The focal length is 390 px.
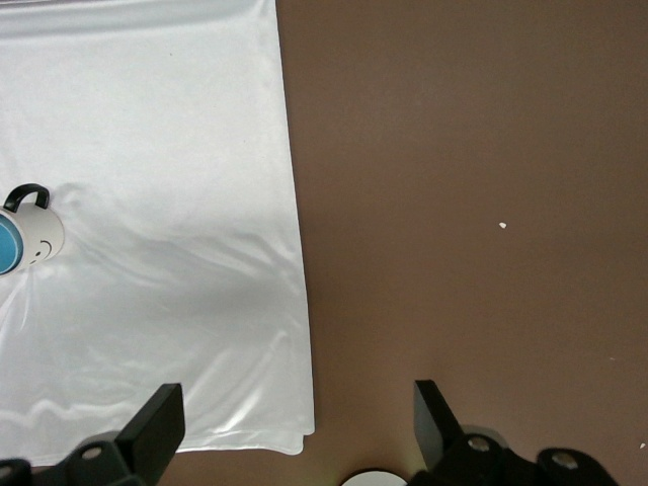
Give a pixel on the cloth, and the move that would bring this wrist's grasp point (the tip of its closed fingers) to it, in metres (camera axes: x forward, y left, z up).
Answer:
(163, 152), offset (0.392, 0.221, 0.191)

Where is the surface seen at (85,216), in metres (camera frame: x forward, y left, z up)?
(0.575, 0.357, 0.042)

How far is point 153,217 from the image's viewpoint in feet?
1.89

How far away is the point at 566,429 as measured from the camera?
0.66 m

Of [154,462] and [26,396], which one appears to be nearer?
[154,462]

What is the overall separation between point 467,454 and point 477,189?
519 millimetres

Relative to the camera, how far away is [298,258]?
1.937 ft

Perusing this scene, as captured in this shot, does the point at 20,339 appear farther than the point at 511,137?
Yes

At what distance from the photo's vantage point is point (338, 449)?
0.67 meters

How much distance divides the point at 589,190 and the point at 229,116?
530mm

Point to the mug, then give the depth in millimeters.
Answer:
(45, 232), 544 millimeters

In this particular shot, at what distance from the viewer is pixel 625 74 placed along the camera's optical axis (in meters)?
0.53

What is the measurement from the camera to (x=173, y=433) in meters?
0.14

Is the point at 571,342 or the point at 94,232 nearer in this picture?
the point at 94,232

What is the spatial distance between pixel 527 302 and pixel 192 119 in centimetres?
56.8

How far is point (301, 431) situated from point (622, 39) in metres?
0.75

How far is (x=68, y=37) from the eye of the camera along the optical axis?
52.1 cm

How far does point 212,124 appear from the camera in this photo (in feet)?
1.79

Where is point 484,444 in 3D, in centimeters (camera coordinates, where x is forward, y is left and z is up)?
(10.3, -4.2, -5.3)
